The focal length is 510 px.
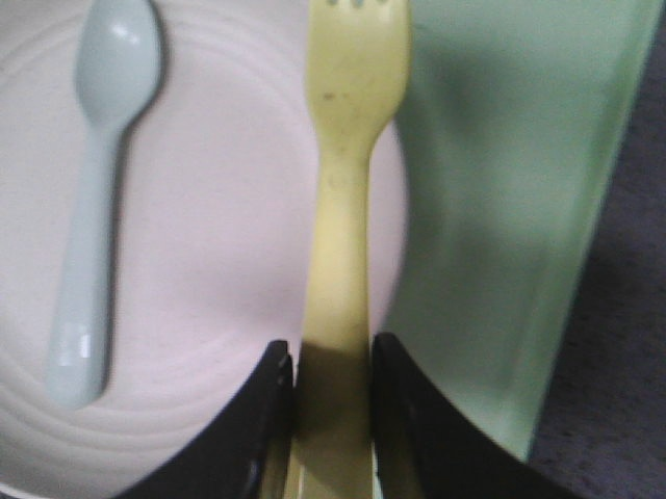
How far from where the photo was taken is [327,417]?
8.2cm

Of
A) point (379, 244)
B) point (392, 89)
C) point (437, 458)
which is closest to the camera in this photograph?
point (437, 458)

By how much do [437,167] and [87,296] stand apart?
14.1 cm

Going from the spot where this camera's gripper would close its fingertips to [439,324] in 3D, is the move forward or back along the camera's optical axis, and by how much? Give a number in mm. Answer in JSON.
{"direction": "forward", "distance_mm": 80}

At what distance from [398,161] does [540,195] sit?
0.201ft

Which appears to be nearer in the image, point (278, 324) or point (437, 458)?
point (437, 458)

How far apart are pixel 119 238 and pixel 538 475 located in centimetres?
17.4

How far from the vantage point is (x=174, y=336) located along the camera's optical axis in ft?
0.648

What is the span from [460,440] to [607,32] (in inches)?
7.38

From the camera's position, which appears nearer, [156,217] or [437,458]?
[437,458]

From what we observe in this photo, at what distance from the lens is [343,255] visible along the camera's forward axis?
0.111m

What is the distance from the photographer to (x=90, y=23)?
194mm

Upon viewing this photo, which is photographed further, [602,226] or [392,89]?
[602,226]

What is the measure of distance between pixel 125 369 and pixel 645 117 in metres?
0.222

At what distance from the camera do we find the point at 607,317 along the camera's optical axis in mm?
198

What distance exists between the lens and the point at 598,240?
0.652 feet

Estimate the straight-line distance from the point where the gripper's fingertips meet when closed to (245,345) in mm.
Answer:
89

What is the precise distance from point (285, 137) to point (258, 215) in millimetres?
32

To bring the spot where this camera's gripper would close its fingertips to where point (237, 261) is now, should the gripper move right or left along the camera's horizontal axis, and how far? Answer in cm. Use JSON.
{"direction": "left", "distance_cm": 3.9}

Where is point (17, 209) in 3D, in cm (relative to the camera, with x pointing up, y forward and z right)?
(1.1, 20.1, -12.2)

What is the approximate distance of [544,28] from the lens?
0.652ft

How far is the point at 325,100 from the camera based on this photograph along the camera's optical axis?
0.389 feet

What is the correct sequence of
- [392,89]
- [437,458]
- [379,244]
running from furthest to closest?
1. [379,244]
2. [392,89]
3. [437,458]

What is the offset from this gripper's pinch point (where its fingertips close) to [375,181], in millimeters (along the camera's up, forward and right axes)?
(52, 64, 13)

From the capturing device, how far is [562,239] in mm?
194

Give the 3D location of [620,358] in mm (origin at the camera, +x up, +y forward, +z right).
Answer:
(-46, 198, 111)

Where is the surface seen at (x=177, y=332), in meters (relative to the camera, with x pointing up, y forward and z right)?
(-0.036, 0.198, -0.059)
